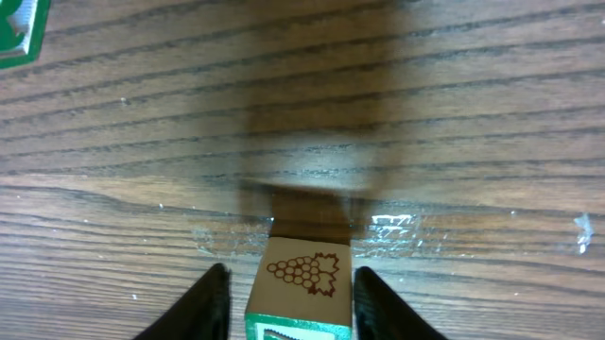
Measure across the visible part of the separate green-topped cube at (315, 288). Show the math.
Real span ≈ 2.9 cm
Endpoints: (252, 288), (351, 288)
Span in pixels = 351 − 252 = 99 px
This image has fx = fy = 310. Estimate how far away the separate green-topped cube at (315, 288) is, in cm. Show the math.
Distance = focal length × real span / span in pixels = 310 × 2.9 / 99 = 9.1 cm
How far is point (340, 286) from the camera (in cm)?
9.1
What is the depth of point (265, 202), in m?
0.10
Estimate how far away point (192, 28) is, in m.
0.08
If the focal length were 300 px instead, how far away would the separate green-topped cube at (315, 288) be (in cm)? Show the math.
Distance = focal length × real span / span in pixels = 300 × 2.9 / 99 = 8.8 cm
